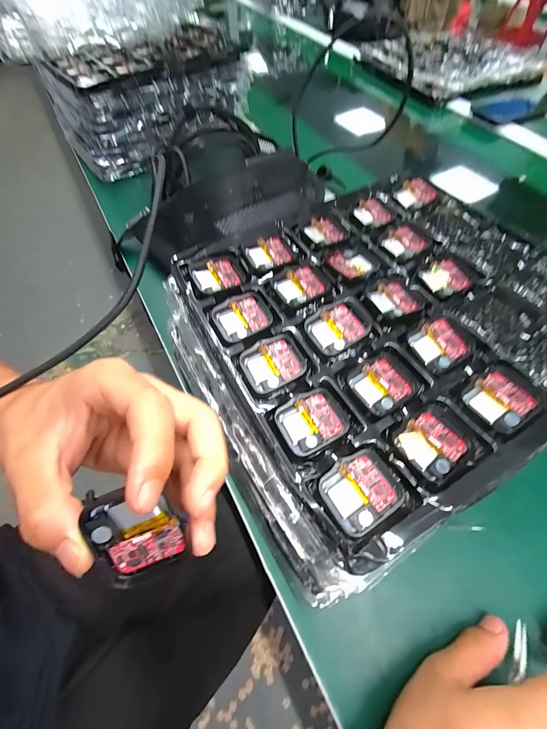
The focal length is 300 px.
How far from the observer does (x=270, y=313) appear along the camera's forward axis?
245 millimetres

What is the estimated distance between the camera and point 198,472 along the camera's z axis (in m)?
0.140

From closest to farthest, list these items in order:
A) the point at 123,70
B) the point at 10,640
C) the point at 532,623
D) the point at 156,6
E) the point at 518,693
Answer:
the point at 518,693
the point at 532,623
the point at 10,640
the point at 123,70
the point at 156,6

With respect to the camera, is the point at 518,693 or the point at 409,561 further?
the point at 409,561

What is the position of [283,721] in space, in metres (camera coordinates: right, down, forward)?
(0.024, 0.826, 0.705)

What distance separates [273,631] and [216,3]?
196.2 cm

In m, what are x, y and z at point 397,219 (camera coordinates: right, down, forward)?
(0.121, -0.143, 0.299)

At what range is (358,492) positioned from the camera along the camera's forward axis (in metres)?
0.181

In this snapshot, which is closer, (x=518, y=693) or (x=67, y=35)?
(x=518, y=693)

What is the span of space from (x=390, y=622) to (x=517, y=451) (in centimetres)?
16.3

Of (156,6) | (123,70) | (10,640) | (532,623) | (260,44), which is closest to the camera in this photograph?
(532,623)

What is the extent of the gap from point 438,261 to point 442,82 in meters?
0.664

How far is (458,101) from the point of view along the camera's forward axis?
0.642 meters

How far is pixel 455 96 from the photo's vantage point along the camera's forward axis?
2.114 feet

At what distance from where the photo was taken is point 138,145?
0.493 metres

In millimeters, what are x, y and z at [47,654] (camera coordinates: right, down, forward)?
(-219, 282, 296)

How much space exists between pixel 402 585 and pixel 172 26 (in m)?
0.831

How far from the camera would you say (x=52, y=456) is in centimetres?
14.1

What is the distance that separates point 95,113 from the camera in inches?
17.57

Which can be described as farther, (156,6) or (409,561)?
(156,6)

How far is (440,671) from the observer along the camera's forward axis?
19.6 centimetres

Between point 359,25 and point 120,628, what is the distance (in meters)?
1.503

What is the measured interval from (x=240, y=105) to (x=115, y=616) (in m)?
0.790
